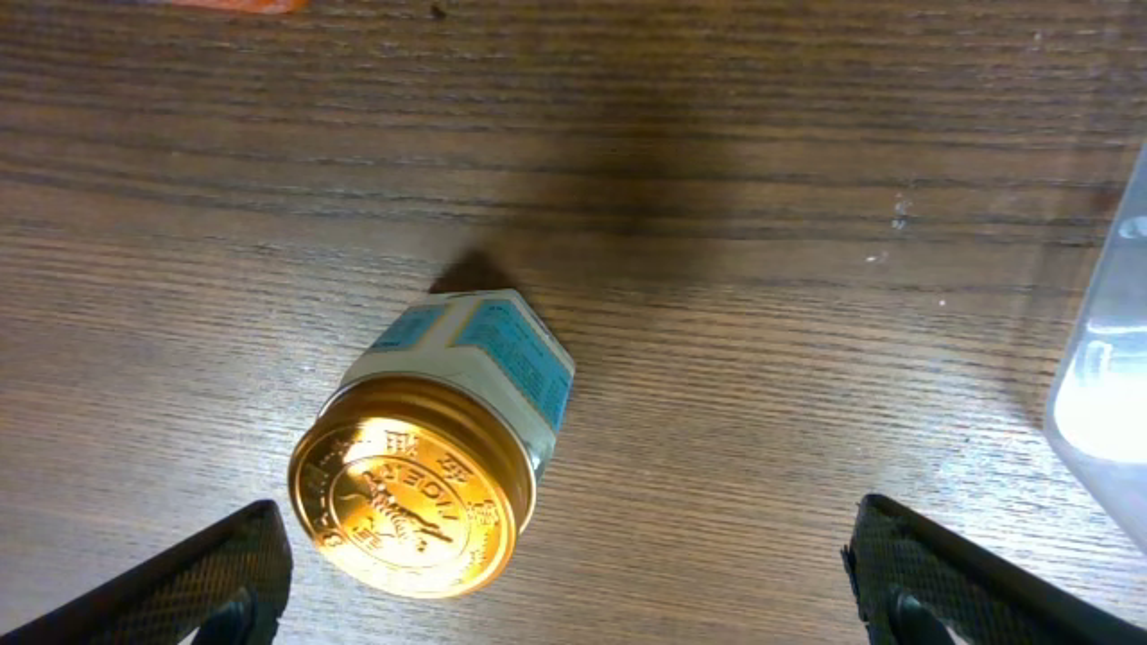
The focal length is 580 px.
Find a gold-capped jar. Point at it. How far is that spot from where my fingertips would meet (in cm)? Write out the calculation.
Where the fingertips would meet: pixel (569, 530), depth ≈ 9.5 cm
Gold-capped jar: pixel (423, 450), depth ≈ 8.8 cm
Ahead = object depth − fingertip depth = 8.8 − 9.5 = -0.7 cm
Right of the fingertips ≈ -2.2 cm
Down from the fingertips ≈ -1.5 cm
Total distance = √(ahead² + right² + down²) = √((-0.7)² + (-2.2)² + (-1.5)²) = 2.8 cm
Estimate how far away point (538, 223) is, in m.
0.124
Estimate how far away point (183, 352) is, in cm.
15.3
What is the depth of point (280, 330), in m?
0.145
